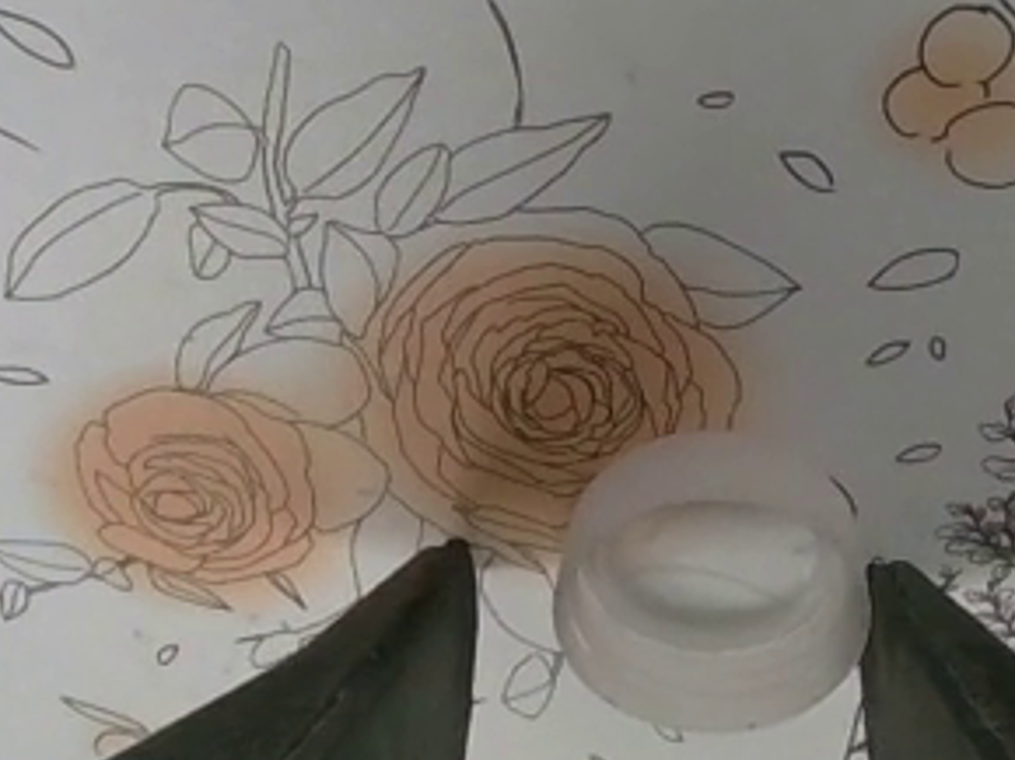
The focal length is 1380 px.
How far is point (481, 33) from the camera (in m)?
0.123
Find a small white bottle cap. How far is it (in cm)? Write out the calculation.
Location: (712, 604)
Endpoints: (710, 436), (710, 730)
Size in pixels = 730 - 436 = 294 px
Actual size ≈ 3.3 cm
Distance from the camera = focal length * actual size / size in pixels = 1380 * 3.3 / 294 = 15.5 cm
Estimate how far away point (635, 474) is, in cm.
14.3
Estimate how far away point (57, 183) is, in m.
0.133
